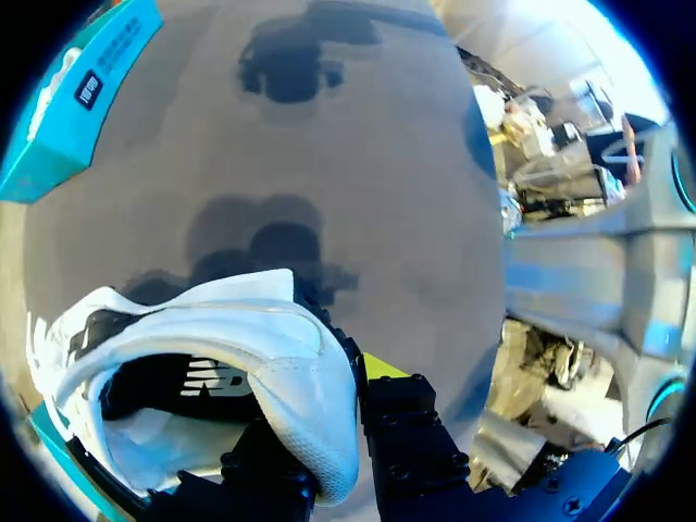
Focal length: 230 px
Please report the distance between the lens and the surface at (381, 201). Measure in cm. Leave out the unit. 25.1
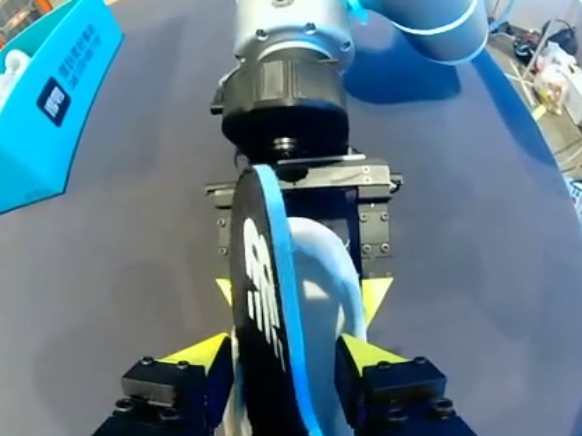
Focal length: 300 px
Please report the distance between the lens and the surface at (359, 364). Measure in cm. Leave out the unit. 8.7
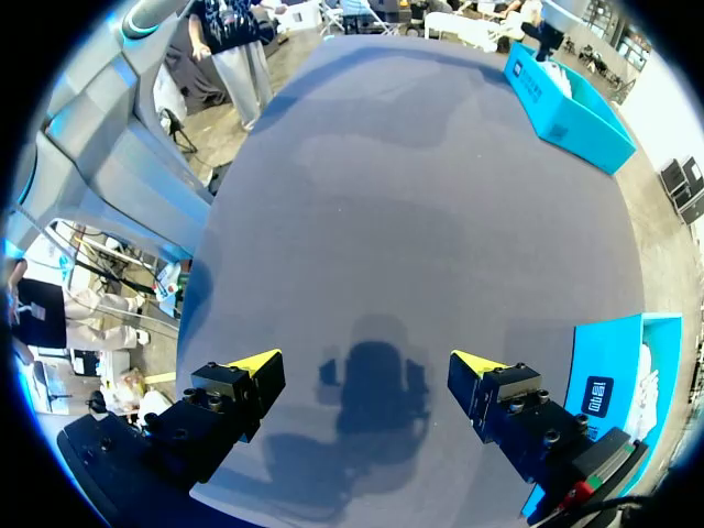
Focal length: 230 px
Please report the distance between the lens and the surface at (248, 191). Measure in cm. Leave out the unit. 34.7
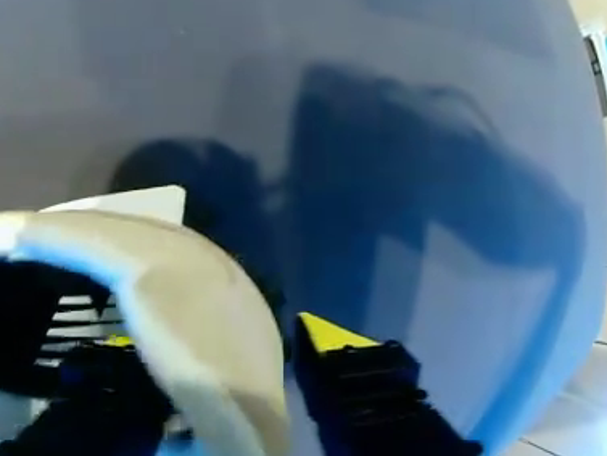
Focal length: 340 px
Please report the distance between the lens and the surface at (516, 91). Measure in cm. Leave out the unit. 27.3
